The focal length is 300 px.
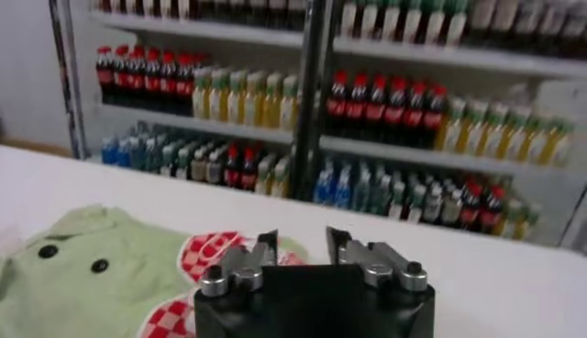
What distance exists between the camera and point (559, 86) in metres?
0.980

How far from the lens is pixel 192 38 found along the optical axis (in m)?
1.157

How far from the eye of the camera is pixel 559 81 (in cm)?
97.4

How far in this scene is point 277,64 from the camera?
1.140 m

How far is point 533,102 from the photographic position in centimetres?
101.0

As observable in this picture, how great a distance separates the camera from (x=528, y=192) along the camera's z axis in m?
1.105

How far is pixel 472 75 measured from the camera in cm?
102.3
